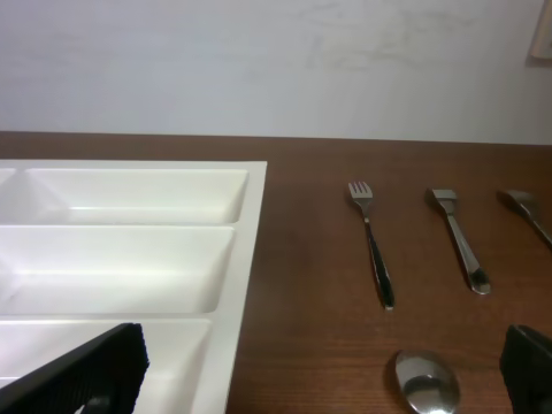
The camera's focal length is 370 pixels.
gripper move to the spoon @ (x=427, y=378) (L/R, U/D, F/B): right 7.6 cm / down 15.0 cm / forward 11.8 cm
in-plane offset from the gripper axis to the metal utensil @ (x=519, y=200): right 24.2 cm / down 11.3 cm
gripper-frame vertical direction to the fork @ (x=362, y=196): down
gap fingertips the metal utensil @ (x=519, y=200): 43.9 cm
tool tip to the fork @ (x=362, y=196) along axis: 34.6 cm
